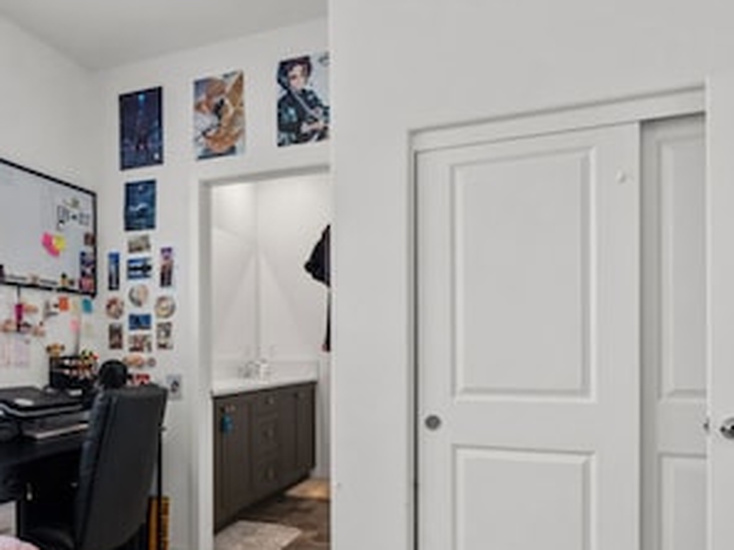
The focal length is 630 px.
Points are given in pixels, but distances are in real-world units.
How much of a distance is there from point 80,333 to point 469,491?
218 cm

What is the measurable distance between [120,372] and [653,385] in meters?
2.40

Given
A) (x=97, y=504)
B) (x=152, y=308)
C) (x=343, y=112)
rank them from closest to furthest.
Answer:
(x=97, y=504), (x=343, y=112), (x=152, y=308)

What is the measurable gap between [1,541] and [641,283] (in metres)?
2.23

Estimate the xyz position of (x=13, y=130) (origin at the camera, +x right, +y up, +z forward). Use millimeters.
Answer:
(-1728, 700, 2950)

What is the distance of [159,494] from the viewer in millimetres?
3131

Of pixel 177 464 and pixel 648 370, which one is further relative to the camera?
pixel 177 464

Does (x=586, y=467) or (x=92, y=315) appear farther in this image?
(x=92, y=315)

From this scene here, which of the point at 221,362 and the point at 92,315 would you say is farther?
the point at 221,362

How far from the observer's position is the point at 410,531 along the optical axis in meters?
2.50

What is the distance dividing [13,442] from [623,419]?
2292 millimetres

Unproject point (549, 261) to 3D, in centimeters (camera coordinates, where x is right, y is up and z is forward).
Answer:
(64, 3, 252)

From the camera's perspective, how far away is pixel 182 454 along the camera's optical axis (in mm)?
3210

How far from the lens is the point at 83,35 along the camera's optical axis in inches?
126

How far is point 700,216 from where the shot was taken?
247 cm

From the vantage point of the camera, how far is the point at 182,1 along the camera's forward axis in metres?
3.00

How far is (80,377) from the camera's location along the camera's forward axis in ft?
10.1

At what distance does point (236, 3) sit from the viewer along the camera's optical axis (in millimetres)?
3068

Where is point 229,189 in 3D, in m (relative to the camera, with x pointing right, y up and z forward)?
(-1.13, 0.66, 5.06)

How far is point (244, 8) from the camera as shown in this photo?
10.2 feet

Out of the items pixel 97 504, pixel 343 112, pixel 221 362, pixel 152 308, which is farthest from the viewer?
pixel 221 362

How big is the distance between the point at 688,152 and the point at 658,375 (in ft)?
2.56

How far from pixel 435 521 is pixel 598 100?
5.46 ft
